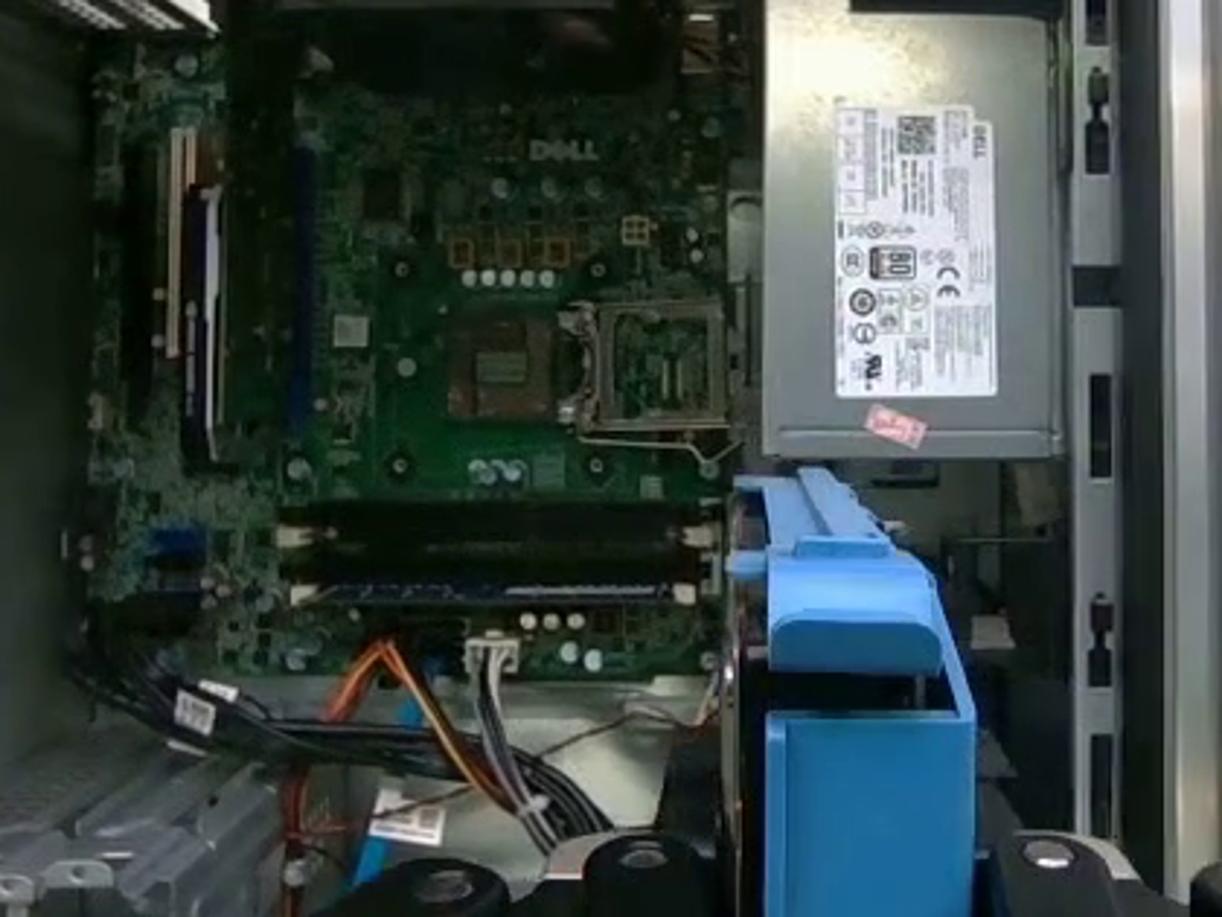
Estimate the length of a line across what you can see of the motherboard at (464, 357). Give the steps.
Physical size ≈ 24.5 cm
Endpoints: (94, 345), (734, 366)
Size in pixels = √((734 − 94)² + (366 − 345)²) = 640 px
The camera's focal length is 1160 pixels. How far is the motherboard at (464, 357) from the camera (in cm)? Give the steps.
Depth = focal length × physical size / size in pixels = 1160 × 24.5 / 640 = 44.4 cm
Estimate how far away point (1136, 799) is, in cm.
29.0
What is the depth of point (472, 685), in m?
0.405
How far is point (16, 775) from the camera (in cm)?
37.5
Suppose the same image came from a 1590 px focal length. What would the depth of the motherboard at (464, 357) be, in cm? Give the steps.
Depth = focal length × physical size / size in pixels = 1590 × 24.5 / 640 = 60.9 cm
